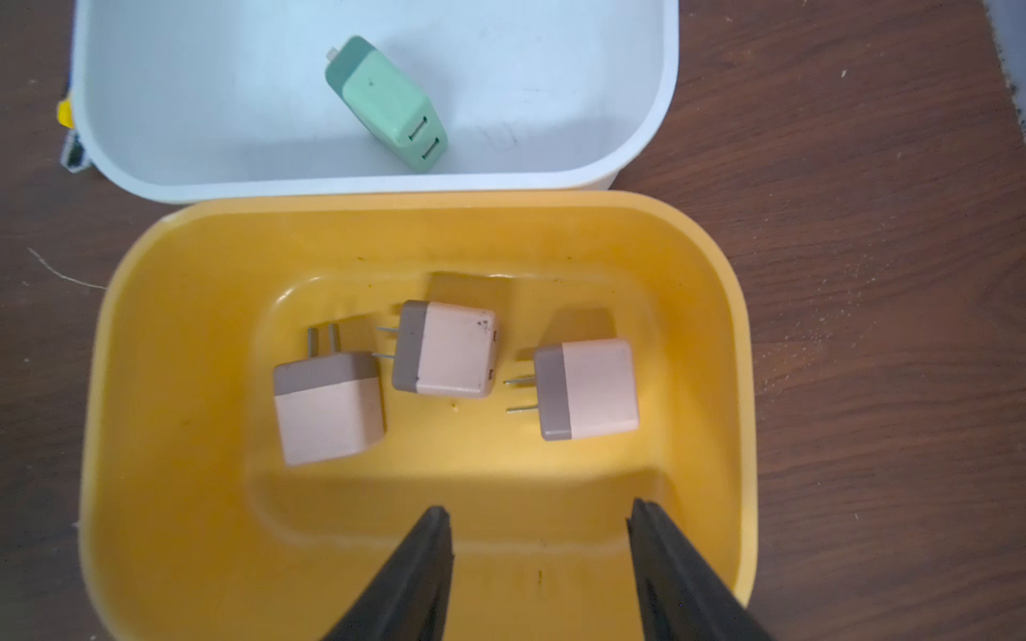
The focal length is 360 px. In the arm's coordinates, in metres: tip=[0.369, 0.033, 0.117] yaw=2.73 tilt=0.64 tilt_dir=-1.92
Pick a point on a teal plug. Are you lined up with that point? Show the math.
Teal plug: at (386, 101)
Going straight down, the gripper lands at: (539, 460)
Error right in the image ≈ -0.073 m
Error up in the image ≈ 0.160 m
Image right, in the arm's axes = (cos(yaw), sin(yaw)) = (cos(2.73), sin(2.73)) = (-0.916, 0.400)
Image up, in the arm's axes = (-sin(yaw), cos(yaw)) = (-0.400, -0.916)
Move = error right · image right + error up · image up = -0.073 · (-0.916, 0.400) + 0.160 · (-0.400, -0.916) = (0.003, -0.176) m
Goal = tip + move = (0.369, 0.033) + (0.003, -0.176) = (0.372, -0.143) m
Distance to move = √(0.003² + (-0.176)²) = 0.176 m
Lined up (within 0.02 m)? 0.176 ≥ 0.02, so no
